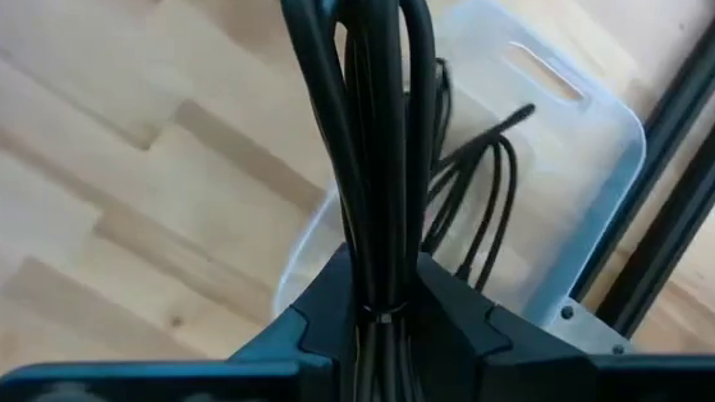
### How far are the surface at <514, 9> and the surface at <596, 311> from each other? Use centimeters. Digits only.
23.7

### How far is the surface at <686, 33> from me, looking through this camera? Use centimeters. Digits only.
32.6

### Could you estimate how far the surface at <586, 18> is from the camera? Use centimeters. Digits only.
30.5

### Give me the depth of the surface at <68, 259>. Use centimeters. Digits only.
24.3

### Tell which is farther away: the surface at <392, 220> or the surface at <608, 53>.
surface at <608, 53>

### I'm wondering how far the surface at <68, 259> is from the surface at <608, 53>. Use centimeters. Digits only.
39.2

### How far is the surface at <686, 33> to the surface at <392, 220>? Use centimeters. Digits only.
36.8

